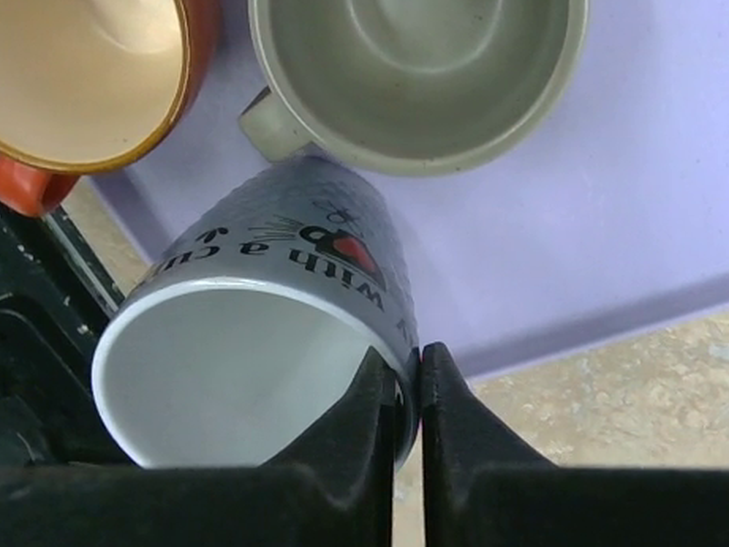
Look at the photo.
The z-distance from the camera to point (557, 206) is eight inches.
Measured from the camera, point (114, 162) is six inches away.
From where the picture was taken, point (638, 114) is about seven inches away.
